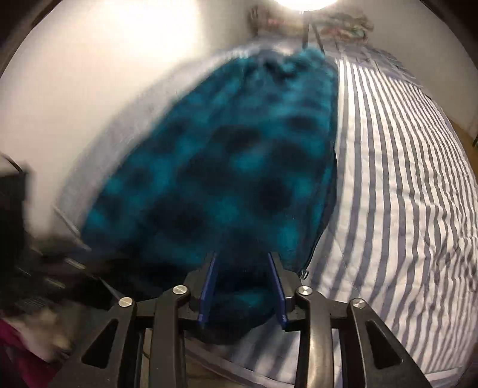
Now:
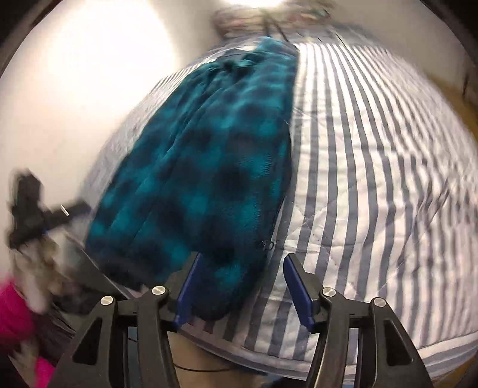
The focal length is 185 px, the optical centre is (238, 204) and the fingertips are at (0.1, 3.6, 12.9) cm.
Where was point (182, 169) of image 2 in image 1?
[211, 169]
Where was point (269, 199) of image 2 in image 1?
[309, 225]
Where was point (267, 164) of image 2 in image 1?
[311, 186]
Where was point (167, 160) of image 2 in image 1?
[194, 153]
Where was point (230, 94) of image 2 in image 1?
[274, 97]
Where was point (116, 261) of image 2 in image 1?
[119, 261]
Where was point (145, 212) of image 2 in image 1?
[160, 210]
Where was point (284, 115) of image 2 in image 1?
[331, 136]
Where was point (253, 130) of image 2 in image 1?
[300, 144]
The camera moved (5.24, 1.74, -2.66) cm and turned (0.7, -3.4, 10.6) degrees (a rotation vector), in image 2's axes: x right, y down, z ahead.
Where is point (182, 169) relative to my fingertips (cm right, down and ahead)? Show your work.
Same point in image 1: (211, 169)
Lens distortion: too large to triangulate
Depth by eye ≈ 20.5 cm
Right of the camera ≈ -6.5 cm
Down from the camera ≈ -4.1 cm
From the fingertips = (right, down, depth) - fingertips = (-6.5, -4.1, 20.5) - (0.1, 3.6, 12.9) = (-6.6, -7.7, 7.6) cm
Between the fingers? no
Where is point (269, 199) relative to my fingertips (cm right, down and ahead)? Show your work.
Same point in image 1: (309, 225)
Lens distortion: too large to triangulate
Depth by eye ≈ 16.8 cm
Right of the camera = (x - centre x) * depth / focal length = (269 - 238) * 16.8 / 185 = 2.8 cm
Down from the camera = (y - centre y) * depth / focal length = (199 - 204) * 16.8 / 185 = -0.5 cm
From the fingertips = (right, down, depth) - fingertips = (2.8, -0.5, 16.8) - (0.1, 3.6, 12.9) = (2.7, -4.1, 3.9) cm
Between the fingers? no
